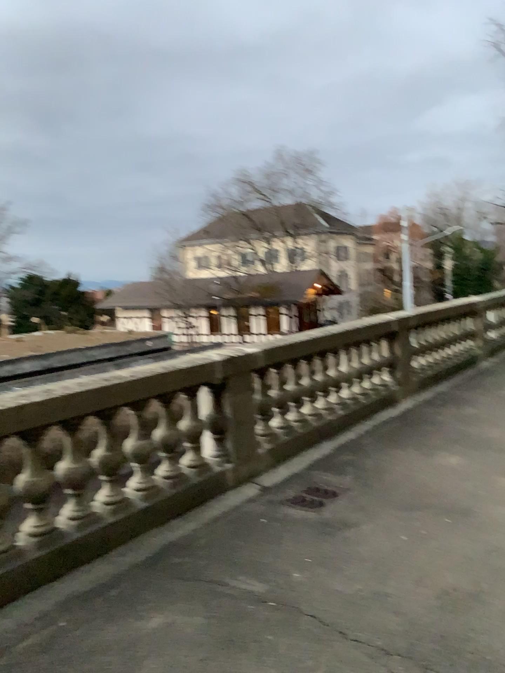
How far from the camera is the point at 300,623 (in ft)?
8.50

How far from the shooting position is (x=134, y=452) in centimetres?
369

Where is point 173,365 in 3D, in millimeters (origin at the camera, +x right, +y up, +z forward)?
(-549, -257, 3932)

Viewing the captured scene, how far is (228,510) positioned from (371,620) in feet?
5.51

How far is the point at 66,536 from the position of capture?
10.8 feet

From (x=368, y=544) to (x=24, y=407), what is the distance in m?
2.14

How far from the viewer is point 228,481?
4.41 metres

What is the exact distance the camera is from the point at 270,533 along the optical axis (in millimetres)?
3623

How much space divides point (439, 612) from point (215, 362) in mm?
2263

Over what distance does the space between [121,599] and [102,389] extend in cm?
118

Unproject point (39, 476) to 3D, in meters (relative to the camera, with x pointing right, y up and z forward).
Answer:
(-1.20, -0.83, 3.16)

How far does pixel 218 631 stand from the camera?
8.52 ft

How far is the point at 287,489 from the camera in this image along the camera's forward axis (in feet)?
14.6

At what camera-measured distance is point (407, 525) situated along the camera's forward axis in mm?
3531

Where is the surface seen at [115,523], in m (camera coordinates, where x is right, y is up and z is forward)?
(-0.86, -1.23, 3.52)

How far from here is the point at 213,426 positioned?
14.2 ft

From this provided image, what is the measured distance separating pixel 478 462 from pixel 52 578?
3339mm
